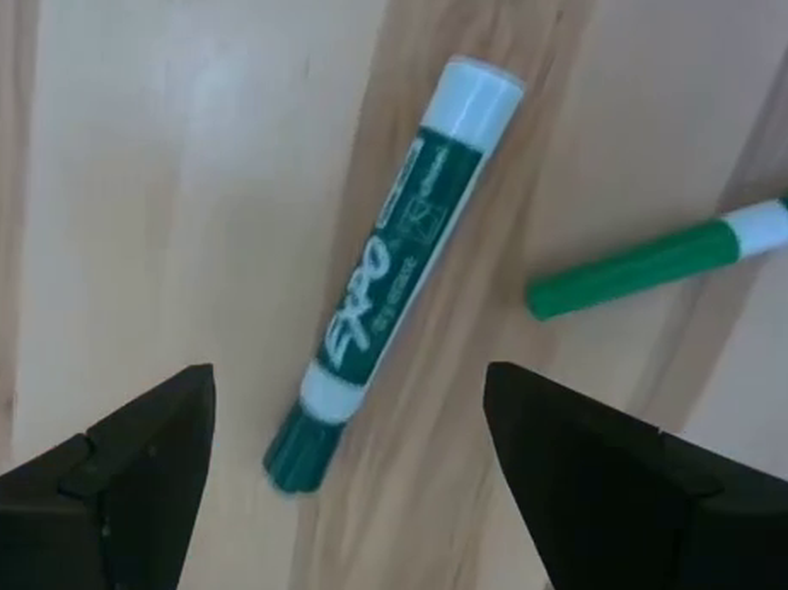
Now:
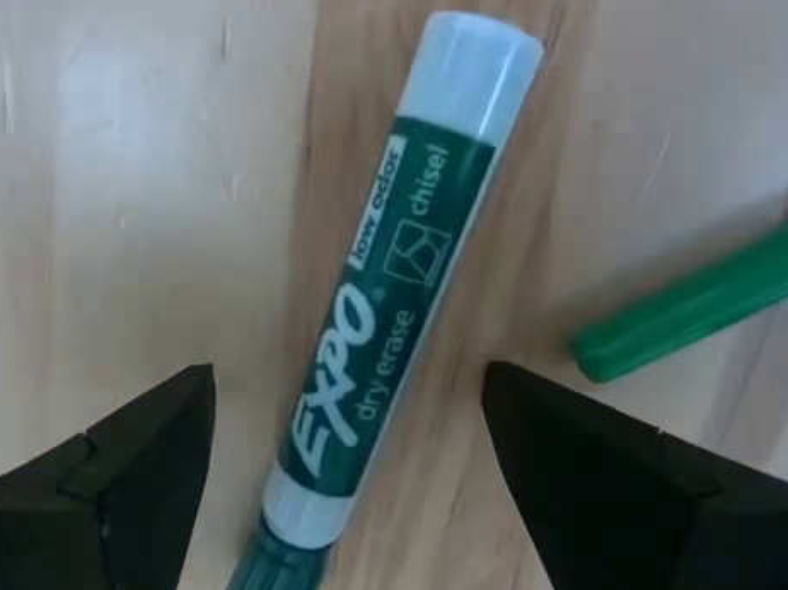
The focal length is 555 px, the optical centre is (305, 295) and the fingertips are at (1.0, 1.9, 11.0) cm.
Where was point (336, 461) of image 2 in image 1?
[354, 359]
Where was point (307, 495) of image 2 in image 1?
[331, 382]
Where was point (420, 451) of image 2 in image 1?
[420, 364]
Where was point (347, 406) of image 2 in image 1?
[365, 320]
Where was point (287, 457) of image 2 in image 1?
[320, 354]
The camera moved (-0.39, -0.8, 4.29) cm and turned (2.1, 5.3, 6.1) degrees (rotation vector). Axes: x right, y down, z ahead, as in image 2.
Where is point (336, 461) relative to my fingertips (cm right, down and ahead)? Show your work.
In image 1: (354, 359)
Lens distortion: small
Without the rotation = (354, 359) rotated by (-2.1, -5.3, -6.1) degrees = (310, 377)
Disparity in y = 377 - 461 = -84 px
Pixels from centre = 377 - 295 = 82 px
Depth = (focal length * move down - pixels from centre * move ahead) / disparity = (555 * (-0.8) - 82 * 4.29) / (-84) = (-444 - 351.78) / (-84) = -795.78 / (-84) = 9.5 cm
Right of the camera = (x - centre x) * depth / focal length = (336 - 305) * 9.5 / 555 = 0.5 cm
Down from the camera = (y - centre y) * depth / focal length = (461 - 295) * 9.5 / 555 = 2.8 cm
Offset = (right, down, depth) - fingertips = (0.5, 2.8, 9.5) - (1.0, 1.9, 11.0) = (-0.5, 0.9, -1.5) cm
Would closing now pinch that exact spot? yes
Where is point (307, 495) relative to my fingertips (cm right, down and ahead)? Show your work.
In image 1: (331, 382)
Lens distortion: small
Without the rotation = (331, 382) rotated by (-2.1, -5.3, -6.1) degrees = (290, 402)
Disparity in y = 402 - 495 = -93 px
Pixels from centre = 402 - 295 = 107 px
Depth = (focal length * move down - pixels from centre * move ahead) / disparity = (555 * (-0.8) - 107 * 4.29) / (-93) = (-444 - 459.03) / (-93) = -903.03 / (-93) = 9.7 cm
Right of the camera = (x - centre x) * depth / focal length = (307 - 305) * 9.7 / 555 = 0.0 cm
Down from the camera = (y - centre y) * depth / focal length = (495 - 295) * 9.7 / 555 = 3.5 cm
Offset = (right, down, depth) - fingertips = (0.0, 3.5, 9.7) - (1.0, 1.9, 11.0) = (-1.0, 1.6, -1.3) cm
Would closing now pinch that exact spot? maybe
